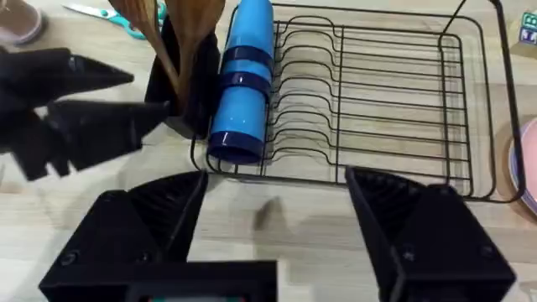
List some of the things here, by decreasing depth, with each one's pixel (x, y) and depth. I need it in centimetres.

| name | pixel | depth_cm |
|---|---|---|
| teal scissors | [112, 16] | 54.6 |
| black wire dish rack | [424, 98] | 49.1 |
| black utensil holder | [204, 98] | 42.0 |
| blue cup | [237, 134] | 38.5 |
| wooden spoon | [192, 21] | 31.0 |

